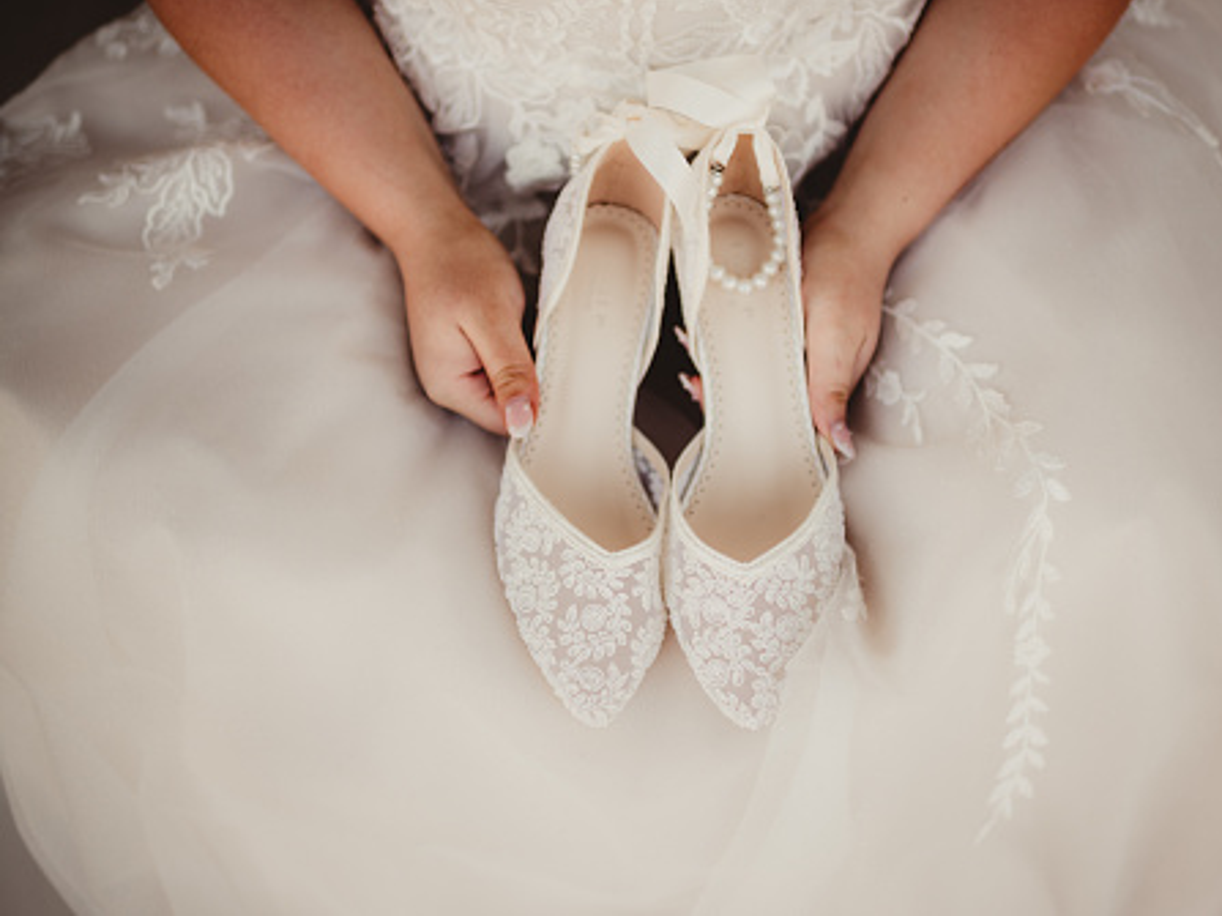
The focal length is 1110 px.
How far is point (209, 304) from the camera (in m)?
0.430
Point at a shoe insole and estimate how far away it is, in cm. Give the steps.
Location: (750, 400)
Edges: (742, 195), (755, 556)
Size in the image = sqrt((755 - 742)^2 + (556 - 195)^2) = 361 px
Real size: about 15.3 cm
Distance = focal length * real size / size in the image = 1110 * 15.3 / 361 = 47.0 cm
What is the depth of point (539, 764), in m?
0.381
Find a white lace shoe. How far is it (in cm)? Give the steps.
Location: (747, 441)
Edges: (747, 124), (758, 725)
Size in the image = sqrt((758 - 747)^2 + (725 - 124)^2) = 601 px
Real size: about 24.7 cm
Distance = focal length * real size / size in the image = 1110 * 24.7 / 601 = 45.6 cm
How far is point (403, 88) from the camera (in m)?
0.468
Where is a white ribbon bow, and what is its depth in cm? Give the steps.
Location: (690, 121)
Edges: (578, 162), (772, 88)
Size in the image = sqrt((772 - 578)^2 + (162 - 88)^2) = 208 px
Real size: about 8.1 cm
Distance = focal length * real size / size in the image = 1110 * 8.1 / 208 = 43.2 cm
